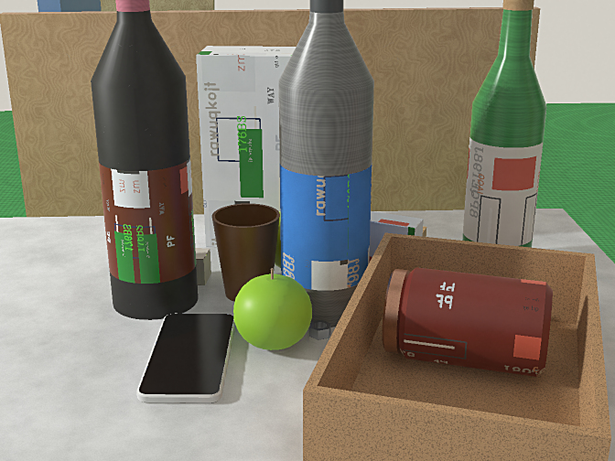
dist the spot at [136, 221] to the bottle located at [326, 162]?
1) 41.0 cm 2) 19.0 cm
2) 19.0 cm
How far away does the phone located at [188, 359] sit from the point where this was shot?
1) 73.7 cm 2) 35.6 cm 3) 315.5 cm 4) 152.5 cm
1) 73.7 cm
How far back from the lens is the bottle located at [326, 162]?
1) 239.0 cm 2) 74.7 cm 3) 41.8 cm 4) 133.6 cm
2) 74.7 cm
